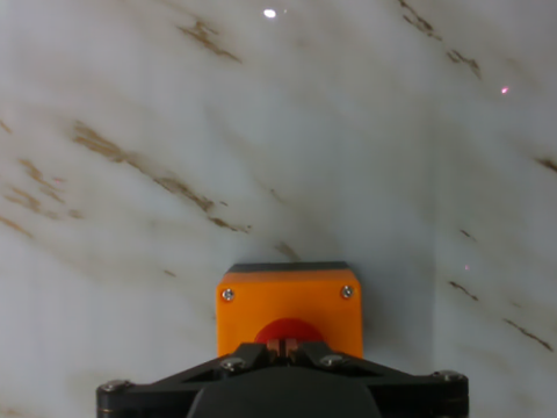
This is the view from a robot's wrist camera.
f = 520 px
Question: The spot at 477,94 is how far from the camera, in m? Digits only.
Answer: 0.322

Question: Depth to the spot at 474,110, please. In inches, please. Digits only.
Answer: 12.7

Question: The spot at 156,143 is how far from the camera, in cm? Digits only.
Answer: 32.9

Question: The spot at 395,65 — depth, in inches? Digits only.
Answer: 12.7

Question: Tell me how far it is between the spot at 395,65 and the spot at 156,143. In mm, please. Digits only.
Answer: 156

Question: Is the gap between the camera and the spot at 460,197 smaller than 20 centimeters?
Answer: No

